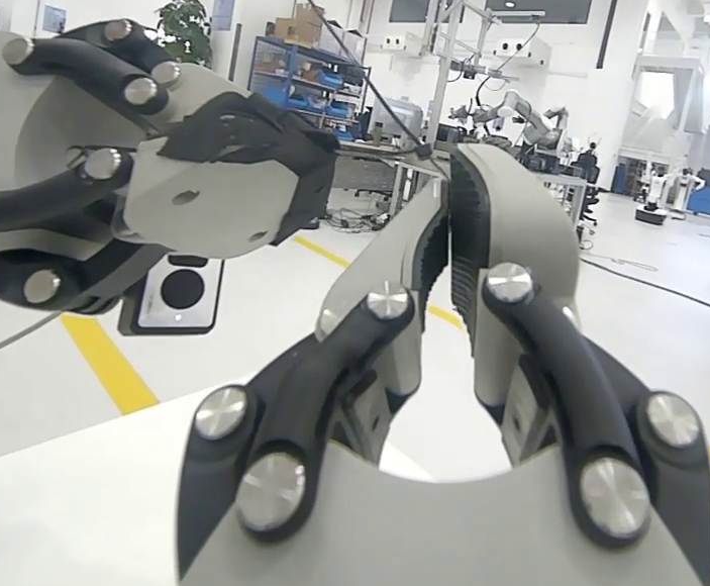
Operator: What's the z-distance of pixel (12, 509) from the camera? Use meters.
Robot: 0.451 meters.
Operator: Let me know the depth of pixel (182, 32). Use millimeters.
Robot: 5294 millimeters.
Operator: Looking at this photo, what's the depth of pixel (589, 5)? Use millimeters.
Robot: 7116 millimeters.
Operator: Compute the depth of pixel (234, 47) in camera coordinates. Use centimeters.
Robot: 513.0 centimeters.
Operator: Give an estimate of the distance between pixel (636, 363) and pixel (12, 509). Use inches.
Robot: 103.1 inches.
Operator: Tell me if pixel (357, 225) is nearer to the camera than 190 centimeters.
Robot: No.
